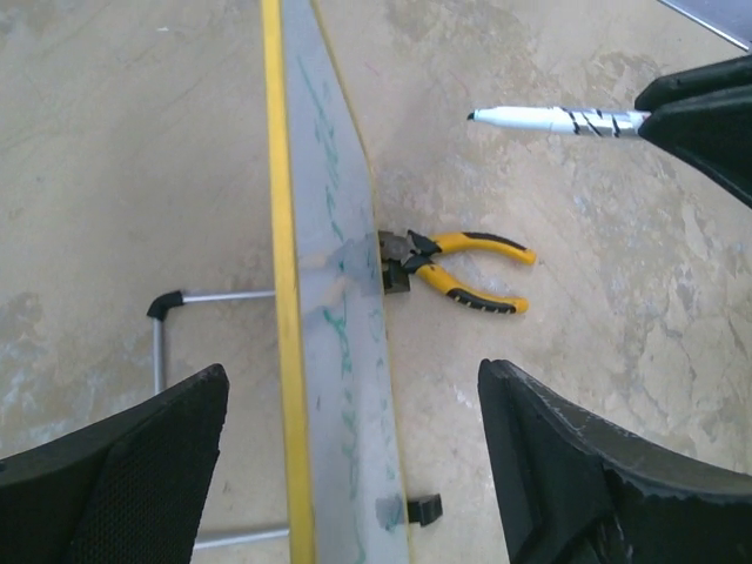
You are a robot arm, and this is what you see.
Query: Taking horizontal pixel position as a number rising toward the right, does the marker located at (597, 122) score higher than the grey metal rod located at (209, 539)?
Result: yes
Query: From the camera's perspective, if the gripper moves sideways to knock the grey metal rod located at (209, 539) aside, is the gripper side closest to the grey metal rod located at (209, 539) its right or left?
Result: left
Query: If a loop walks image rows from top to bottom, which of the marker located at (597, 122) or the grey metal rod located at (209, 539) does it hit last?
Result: the grey metal rod
